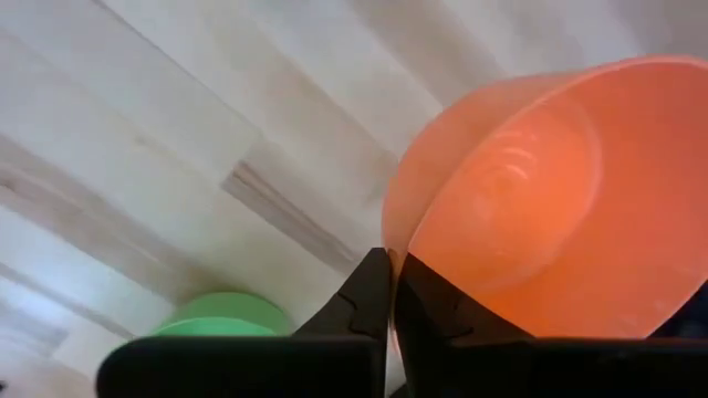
What is the Euclidean distance between the surface at 202,134 and the surface at 450,311?
0.185 meters.
Can you tell how far the surface at 402,150 is from the camera?
0.223 meters.
Which lies at a shorter distance from the camera: the surface at 450,311 or the surface at 202,134?
The surface at 450,311.
